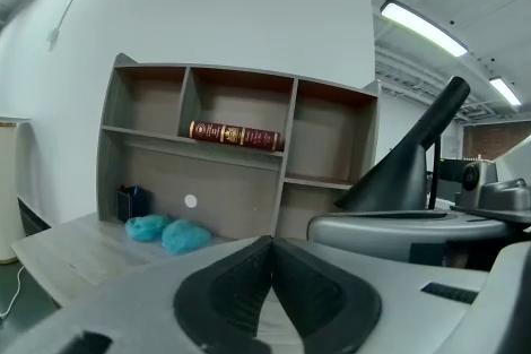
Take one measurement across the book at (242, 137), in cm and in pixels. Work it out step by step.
True size ≈ 22.5 cm
Edges: (189, 129), (282, 143)
Size in pixels = √((282 − 189)² + (143 − 129)²) = 94 px
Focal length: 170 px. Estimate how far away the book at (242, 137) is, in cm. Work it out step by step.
Distance from the camera = focal length × true size / size in pixels = 170 × 22.5 / 94 = 40.7 cm
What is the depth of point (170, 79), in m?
0.543
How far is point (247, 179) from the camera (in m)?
0.566
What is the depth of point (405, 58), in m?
2.149
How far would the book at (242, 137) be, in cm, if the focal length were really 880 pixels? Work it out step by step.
Distance from the camera = focal length × true size / size in pixels = 880 × 22.5 / 94 = 210.6 cm
